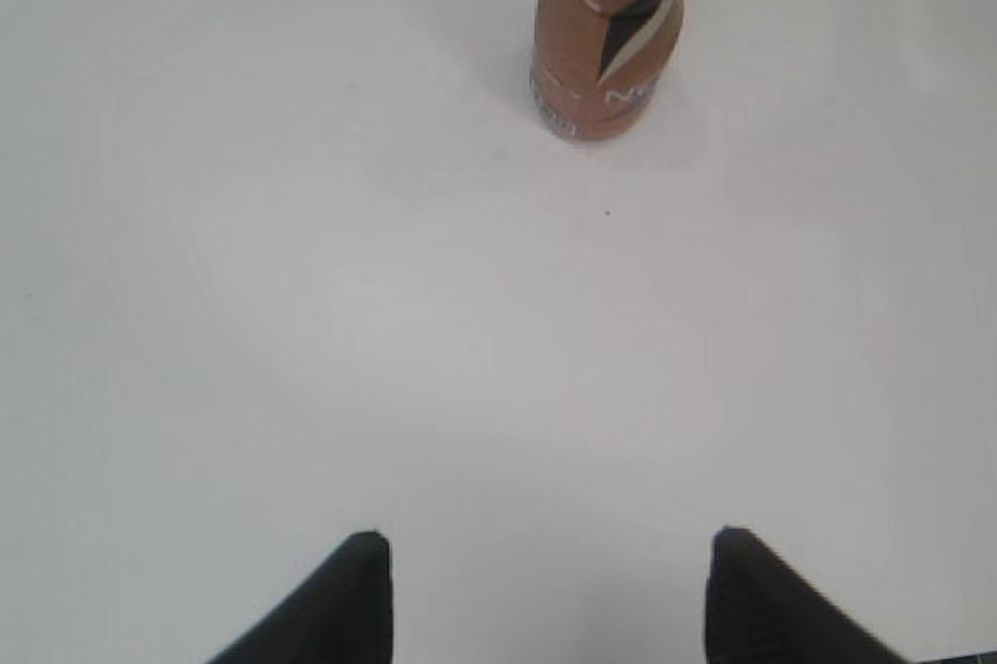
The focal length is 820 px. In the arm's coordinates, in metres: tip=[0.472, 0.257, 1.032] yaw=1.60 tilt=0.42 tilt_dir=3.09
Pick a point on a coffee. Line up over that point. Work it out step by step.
Coffee: at (607, 67)
Where the gripper would land: (521, 469)
Offset right in the picture: about 0.030 m
Offset up in the picture: about 0.155 m
Picture right, in the arm's axes = (cos(yaw), sin(yaw)) = (cos(1.60), sin(1.60)) = (-0.029, 1.000)
Picture up, in the arm's axes = (-sin(yaw), cos(yaw)) = (-1.000, -0.029)
Move = offset right * picture right + offset up * picture up = 0.030 * (-0.029, 1.000) + 0.155 * (-1.000, -0.029) = (-0.156, 0.026) m
Target = tip + move = (0.472, 0.257) + (-0.156, 0.026) = (0.316, 0.283) m
Length of the move = sqrt((-0.156)^2 + 0.026^2) = 0.158 m
Already lined up (within 0.02 m)? 0.158 >= 0.02, so no
